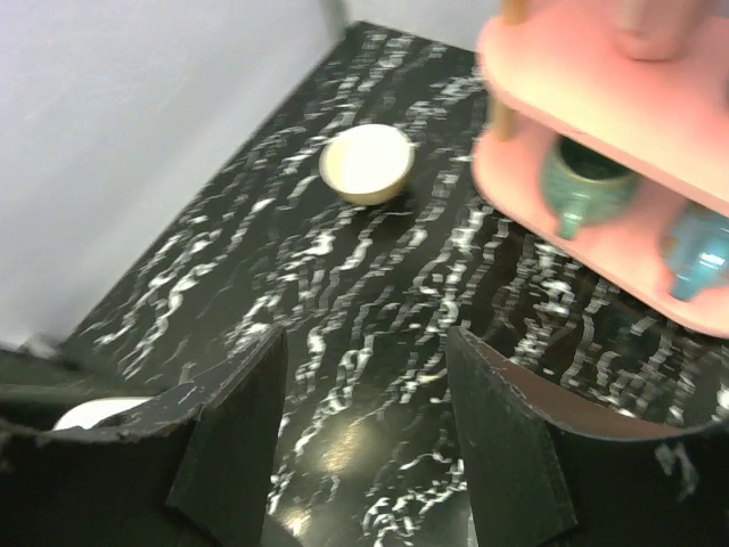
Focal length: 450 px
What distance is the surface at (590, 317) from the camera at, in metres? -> 0.496 m
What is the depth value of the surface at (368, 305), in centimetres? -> 55.5 cm
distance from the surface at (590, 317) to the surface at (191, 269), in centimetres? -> 52.1 cm
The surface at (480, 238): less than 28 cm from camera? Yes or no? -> no
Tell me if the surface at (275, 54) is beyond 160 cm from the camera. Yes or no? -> no
